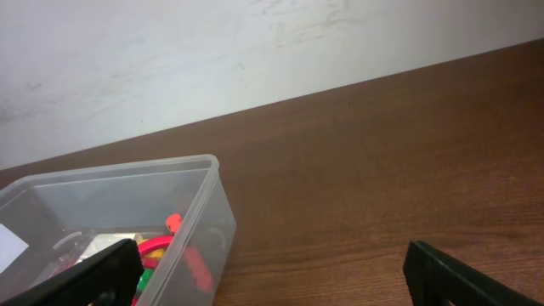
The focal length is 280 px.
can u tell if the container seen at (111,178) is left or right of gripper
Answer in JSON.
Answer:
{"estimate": "left"}
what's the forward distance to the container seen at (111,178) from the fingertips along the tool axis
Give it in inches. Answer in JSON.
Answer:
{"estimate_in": 8.7}
